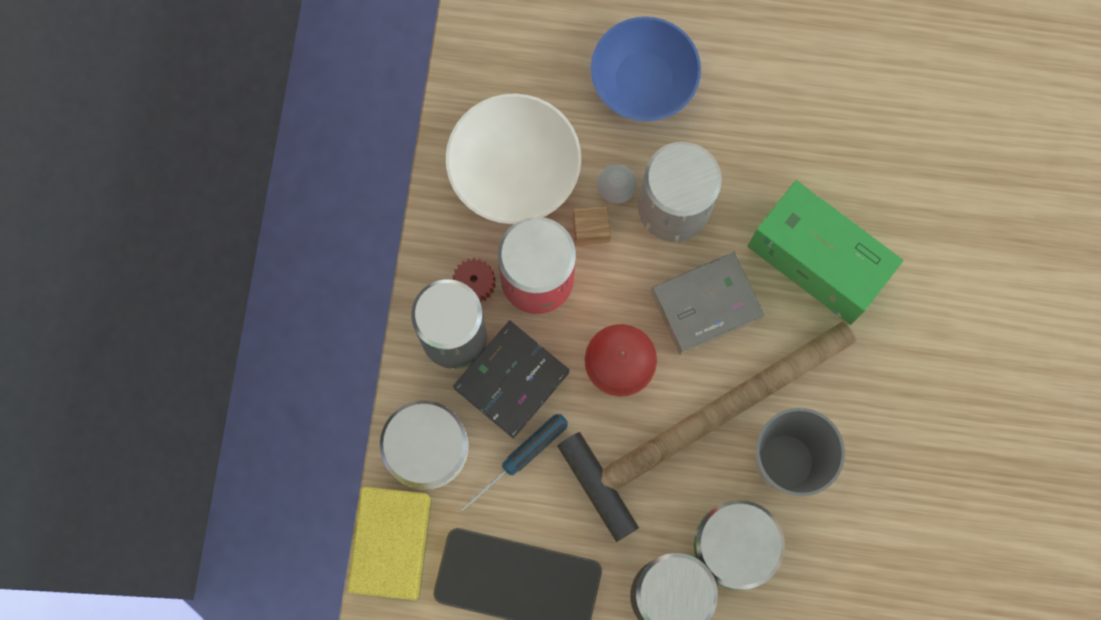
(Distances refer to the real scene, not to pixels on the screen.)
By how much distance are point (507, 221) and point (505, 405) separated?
185 mm

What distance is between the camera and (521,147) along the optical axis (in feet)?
5.149

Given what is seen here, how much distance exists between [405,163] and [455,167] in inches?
40.24

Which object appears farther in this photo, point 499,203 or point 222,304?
point 222,304

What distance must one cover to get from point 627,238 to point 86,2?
2.006 ft

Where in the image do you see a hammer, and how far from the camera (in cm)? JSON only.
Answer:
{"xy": [690, 429], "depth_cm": 149.0}

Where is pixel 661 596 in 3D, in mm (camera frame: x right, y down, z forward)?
(100, 259, 1375)

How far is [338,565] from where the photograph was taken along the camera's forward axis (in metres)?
2.422

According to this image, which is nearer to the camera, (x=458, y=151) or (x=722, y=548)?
(x=722, y=548)

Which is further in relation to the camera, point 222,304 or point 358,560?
point 222,304

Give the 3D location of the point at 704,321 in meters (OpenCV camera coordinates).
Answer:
(0.152, 0.011, 1.511)

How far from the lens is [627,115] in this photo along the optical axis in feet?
5.068

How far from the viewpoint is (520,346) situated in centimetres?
150.5

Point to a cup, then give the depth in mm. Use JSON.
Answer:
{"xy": [800, 452], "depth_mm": 1507}

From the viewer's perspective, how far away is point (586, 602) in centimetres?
147.4

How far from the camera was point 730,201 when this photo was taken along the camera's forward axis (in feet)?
5.126

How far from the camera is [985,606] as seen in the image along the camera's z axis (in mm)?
1482

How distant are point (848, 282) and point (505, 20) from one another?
0.453 metres

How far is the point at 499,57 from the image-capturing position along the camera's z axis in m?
1.593
